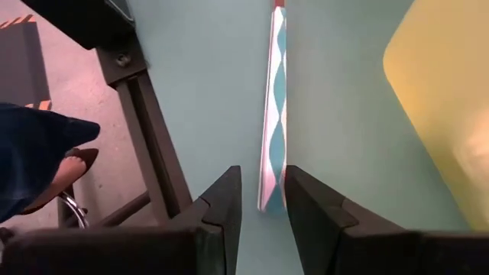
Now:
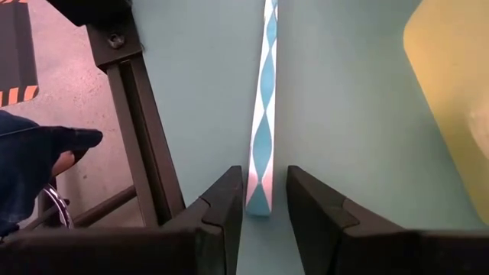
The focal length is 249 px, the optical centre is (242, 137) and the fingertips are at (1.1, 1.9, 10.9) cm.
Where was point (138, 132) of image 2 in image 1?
[149, 141]
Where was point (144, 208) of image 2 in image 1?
[158, 213]
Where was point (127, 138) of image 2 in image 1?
[138, 146]
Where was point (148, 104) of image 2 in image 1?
[155, 114]
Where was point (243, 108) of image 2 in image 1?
[249, 115]
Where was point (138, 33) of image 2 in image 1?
[143, 51]
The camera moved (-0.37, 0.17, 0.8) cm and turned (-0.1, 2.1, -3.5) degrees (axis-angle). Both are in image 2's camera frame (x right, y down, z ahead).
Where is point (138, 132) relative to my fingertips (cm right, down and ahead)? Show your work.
In image 1: (149, 141)
Lens distortion: small
With the camera's turn undone = (149, 141) rotated by (0.1, -2.1, 3.5) degrees = (138, 135)
Shift in y = 135 - 132 = 3 px, too small to triangulate
Depth by eye ≈ 11.8 cm
Right of the camera = (x - centre x) · depth / focal length = (138 - 242) · 11.8 / 249 = -4.9 cm
Down from the camera = (y - centre y) · depth / focal length = (132 - 137) · 11.8 / 249 = -0.2 cm
Offset = (right, down, depth) - fingertips = (-4.9, -0.2, 11.8) - (1.1, 1.9, 10.9) = (-6.0, -2.1, 0.9) cm
Would the fingertips close on that exact spot? no
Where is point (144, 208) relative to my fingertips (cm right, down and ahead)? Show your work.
In image 1: (158, 213)
Lens distortion: small
With the camera's turn undone = (158, 213) rotated by (0.1, -2.1, 3.5) degrees = (143, 208)
Shift in x = 143 - 144 = -1 px, too small to triangulate
Depth by eye ≈ 11.0 cm
Right of the camera = (x - centre x) · depth / focal length = (144 - 242) · 11.0 / 249 = -4.3 cm
Down from the camera = (y - centre y) · depth / focal length = (208 - 137) · 11.0 / 249 = 3.1 cm
Offset = (right, down, depth) - fingertips = (-4.3, 3.1, 11.0) - (1.1, 1.9, 10.9) = (-5.4, 1.2, 0.1) cm
Would the fingertips close on that exact spot? no
